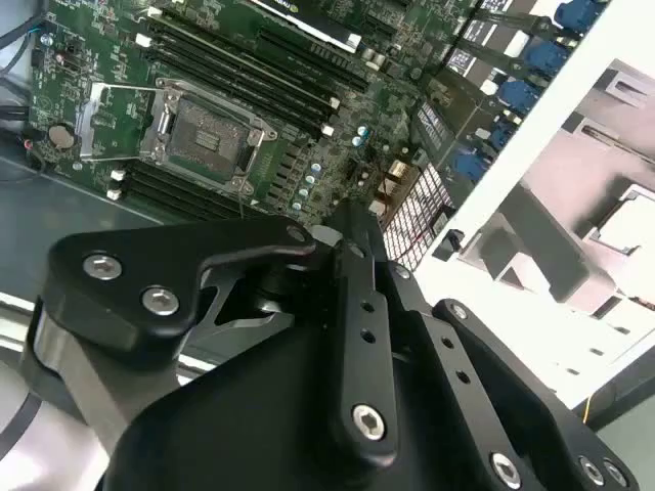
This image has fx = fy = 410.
The distance between the lens and point <292, 447> is 6 cm.
Seen from the camera, point <559, 231> lies at a depth of 30 cm.
Along the depth axis, point <504, 18> lies beyond point <209, 405> by 18 cm.
The camera's distance to point <494, 364> comes out to 10 cm.
In this photo, of point <504, 171> and point <42, 21>, the more distant one is point <42, 21>.
